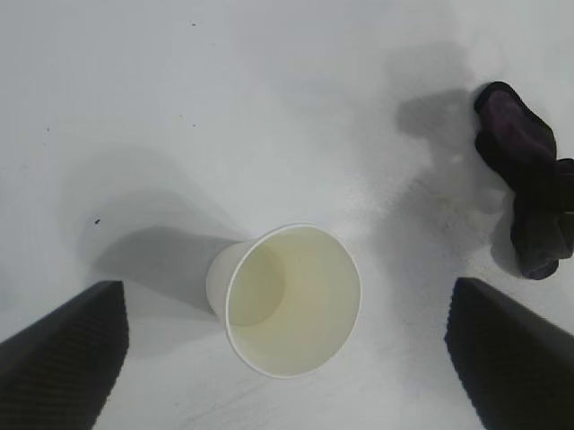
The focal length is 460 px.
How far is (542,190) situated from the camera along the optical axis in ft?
1.242

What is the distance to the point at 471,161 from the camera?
390mm

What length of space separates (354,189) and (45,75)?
0.211 m

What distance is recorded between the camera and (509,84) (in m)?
0.409

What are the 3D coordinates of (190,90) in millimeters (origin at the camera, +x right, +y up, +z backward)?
(-65, 72, -296)

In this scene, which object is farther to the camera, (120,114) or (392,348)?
(392,348)

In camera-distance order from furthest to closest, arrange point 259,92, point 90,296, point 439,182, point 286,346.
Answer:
point 439,182, point 259,92, point 286,346, point 90,296

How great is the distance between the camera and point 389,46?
360 millimetres

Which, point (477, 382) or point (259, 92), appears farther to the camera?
point (259, 92)

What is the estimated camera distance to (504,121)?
1.242ft

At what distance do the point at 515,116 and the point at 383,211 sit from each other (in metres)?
0.139

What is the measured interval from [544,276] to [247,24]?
12.86 inches

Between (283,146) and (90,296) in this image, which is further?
(283,146)

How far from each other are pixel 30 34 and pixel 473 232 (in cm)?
34.6

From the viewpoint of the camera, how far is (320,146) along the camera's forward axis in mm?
332

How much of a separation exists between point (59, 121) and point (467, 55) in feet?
1.037

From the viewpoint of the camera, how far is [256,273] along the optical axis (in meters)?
0.301

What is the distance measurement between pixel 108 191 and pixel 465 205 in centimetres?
27.6

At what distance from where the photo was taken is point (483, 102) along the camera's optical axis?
38.9 centimetres

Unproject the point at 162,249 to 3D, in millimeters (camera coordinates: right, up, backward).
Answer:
(-80, -29, -284)

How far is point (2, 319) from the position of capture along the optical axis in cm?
24.8

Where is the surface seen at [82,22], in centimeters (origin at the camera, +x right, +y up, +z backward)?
(-12.3, 10.5, -27.2)

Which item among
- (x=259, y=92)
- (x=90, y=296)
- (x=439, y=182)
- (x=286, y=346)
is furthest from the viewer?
(x=439, y=182)
